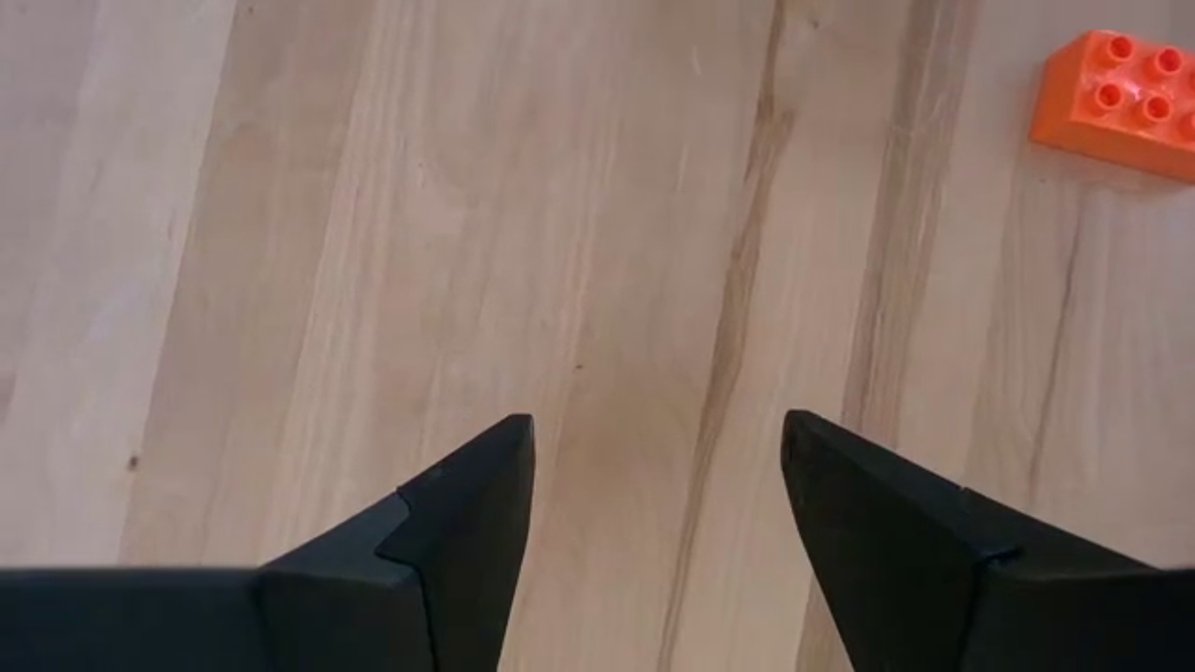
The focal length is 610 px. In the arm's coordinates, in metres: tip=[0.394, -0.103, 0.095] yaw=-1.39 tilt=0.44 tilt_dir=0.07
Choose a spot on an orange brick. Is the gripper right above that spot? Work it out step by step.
Orange brick: pixel (1113, 114)
Going straight down, the gripper lands at: (618, 423)
Error right in the image ~ 0.159 m
Error up in the image ~ 0.100 m
Image right, in the arm's axes = (cos(yaw), sin(yaw)) = (cos(-1.39), sin(-1.39)) = (0.180, -0.984)
Image up, in the arm's axes = (-sin(yaw), cos(yaw)) = (0.984, 0.180)
Move = error right * image right + error up * image up = 0.159 * (0.180, -0.984) + 0.100 * (0.984, 0.180) = (0.127, -0.138) m
New position = tip + move = (0.394, -0.103) + (0.127, -0.138) = (0.521, -0.241) m
Length of the move = sqrt(0.127**2 + (-0.138)**2) = 0.188 m
Lined up (within 0.02 m)? 0.188 >= 0.02, so no
